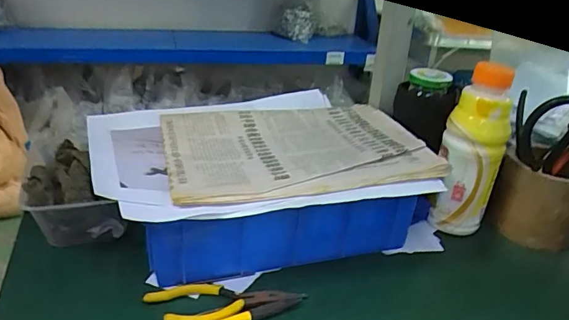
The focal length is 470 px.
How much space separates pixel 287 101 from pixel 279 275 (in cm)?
26.8

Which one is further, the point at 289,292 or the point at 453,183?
the point at 453,183

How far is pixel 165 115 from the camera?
0.59 meters

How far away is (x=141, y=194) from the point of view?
1.380 ft

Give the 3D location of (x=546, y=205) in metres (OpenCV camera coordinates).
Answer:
(0.288, 0.050, 0.517)

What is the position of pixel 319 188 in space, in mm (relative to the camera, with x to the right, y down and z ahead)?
(33, 27, 447)

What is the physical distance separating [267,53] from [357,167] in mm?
2434

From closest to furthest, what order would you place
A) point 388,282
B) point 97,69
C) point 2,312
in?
point 2,312
point 388,282
point 97,69

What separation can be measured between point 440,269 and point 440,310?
0.208 ft

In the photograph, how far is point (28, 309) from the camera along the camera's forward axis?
0.42 meters

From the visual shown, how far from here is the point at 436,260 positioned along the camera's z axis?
0.52 metres

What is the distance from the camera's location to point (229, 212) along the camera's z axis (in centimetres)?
40.9

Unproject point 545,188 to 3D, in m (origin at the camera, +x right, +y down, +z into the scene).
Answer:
(0.285, 0.031, 0.516)

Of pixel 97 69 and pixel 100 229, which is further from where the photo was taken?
pixel 97 69

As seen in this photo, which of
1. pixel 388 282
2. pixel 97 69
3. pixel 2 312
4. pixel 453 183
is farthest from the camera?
pixel 97 69

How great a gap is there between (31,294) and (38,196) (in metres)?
0.09

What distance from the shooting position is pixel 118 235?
513mm

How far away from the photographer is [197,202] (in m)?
0.41

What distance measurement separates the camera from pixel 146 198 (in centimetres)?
41.9

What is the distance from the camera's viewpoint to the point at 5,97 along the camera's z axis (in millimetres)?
2200

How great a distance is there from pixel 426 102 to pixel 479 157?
95mm

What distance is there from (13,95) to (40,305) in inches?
85.84

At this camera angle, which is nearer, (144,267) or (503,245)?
(144,267)
